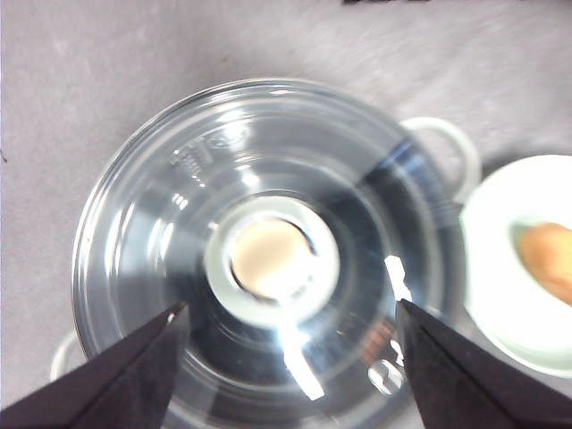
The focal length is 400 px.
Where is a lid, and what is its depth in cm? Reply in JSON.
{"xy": [271, 205], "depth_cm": 21.1}
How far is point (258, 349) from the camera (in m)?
0.341
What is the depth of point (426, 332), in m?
0.103
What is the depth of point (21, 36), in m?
0.421
